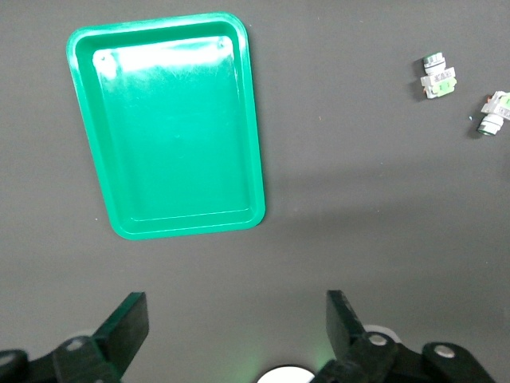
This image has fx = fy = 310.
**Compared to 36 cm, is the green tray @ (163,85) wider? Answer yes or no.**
no

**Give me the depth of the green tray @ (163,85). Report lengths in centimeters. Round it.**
About 49 cm.

